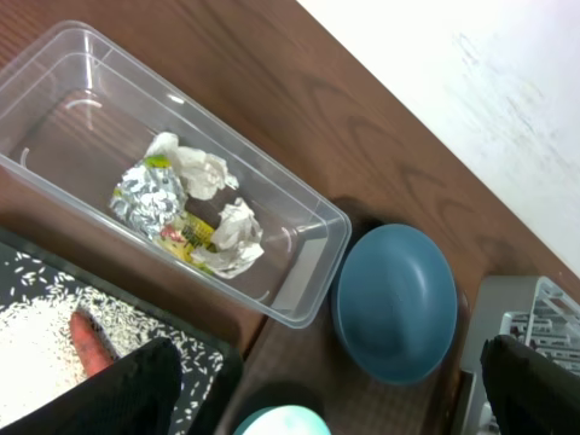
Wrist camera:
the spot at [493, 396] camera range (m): 0.080
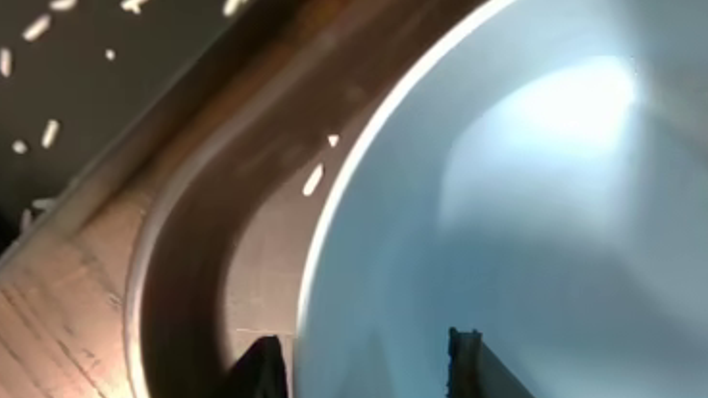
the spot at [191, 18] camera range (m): 0.130
